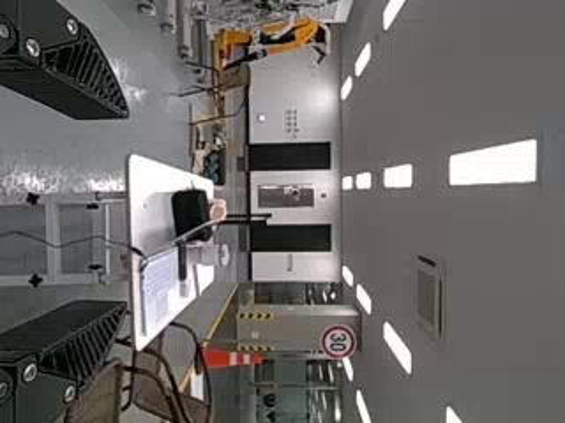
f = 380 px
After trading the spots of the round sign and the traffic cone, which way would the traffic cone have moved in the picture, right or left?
right
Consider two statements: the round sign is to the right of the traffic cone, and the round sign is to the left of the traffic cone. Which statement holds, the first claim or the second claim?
the first claim
